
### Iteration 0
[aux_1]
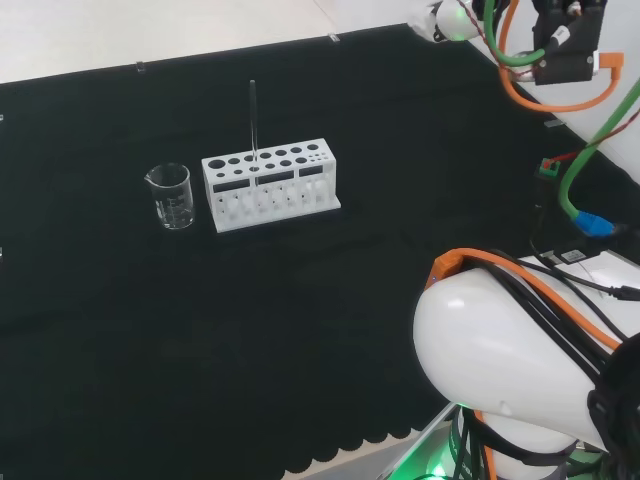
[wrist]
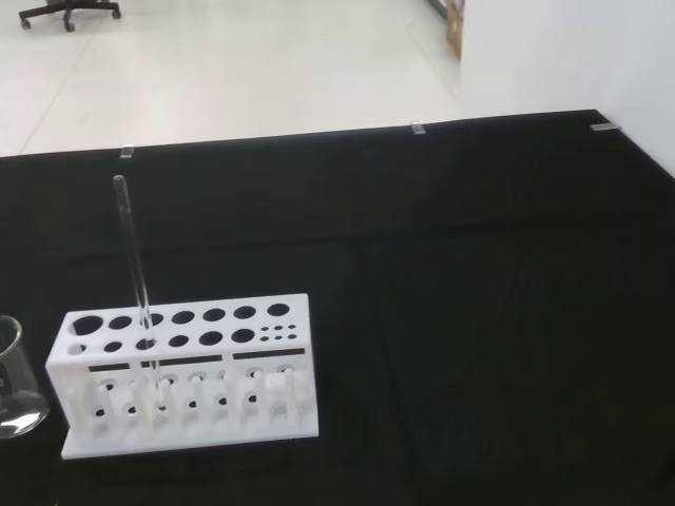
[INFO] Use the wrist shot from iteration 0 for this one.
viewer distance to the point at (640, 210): 90.0 centimetres
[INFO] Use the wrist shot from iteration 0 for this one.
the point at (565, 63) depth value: 128.0 centimetres

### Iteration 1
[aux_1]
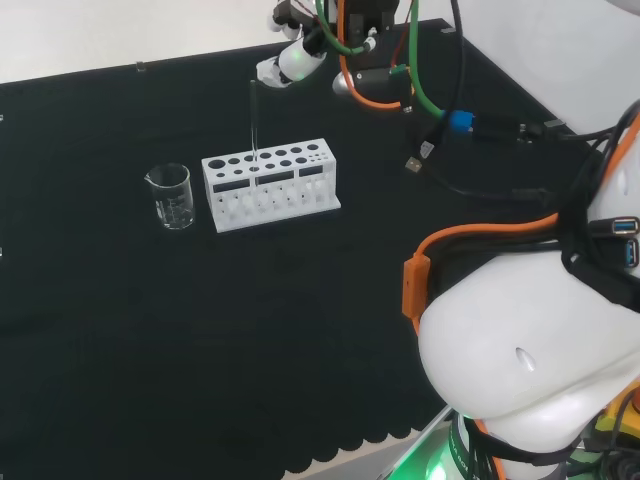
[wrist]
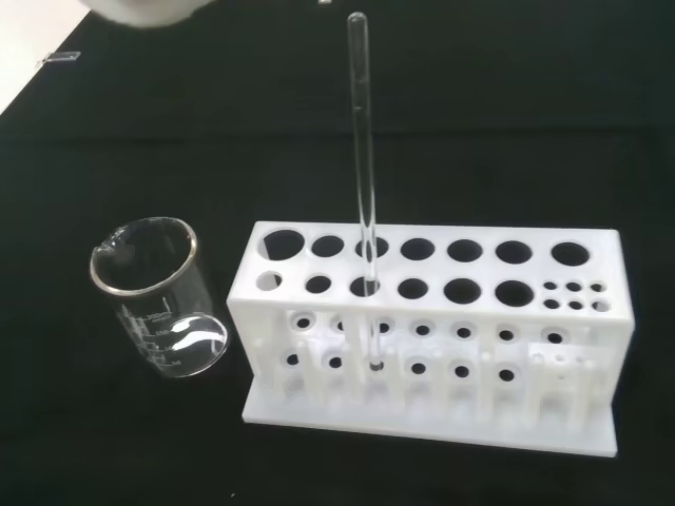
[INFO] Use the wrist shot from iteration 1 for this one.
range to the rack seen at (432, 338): 45.0 centimetres
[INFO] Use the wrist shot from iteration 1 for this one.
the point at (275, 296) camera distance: 38.3 centimetres
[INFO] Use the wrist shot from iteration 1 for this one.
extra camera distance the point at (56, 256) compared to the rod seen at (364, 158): 24.7 centimetres
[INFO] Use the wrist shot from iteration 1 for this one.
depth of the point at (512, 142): 60.2 centimetres
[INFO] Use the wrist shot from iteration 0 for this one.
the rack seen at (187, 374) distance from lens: 63.6 centimetres
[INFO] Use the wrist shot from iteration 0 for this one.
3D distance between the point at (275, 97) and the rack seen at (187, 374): 274.0 centimetres
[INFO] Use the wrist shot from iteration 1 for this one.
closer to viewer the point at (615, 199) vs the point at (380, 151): the point at (615, 199)
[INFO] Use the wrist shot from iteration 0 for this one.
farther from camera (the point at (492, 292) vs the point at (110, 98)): the point at (110, 98)
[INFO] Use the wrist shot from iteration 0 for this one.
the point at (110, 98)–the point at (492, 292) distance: 296.3 centimetres
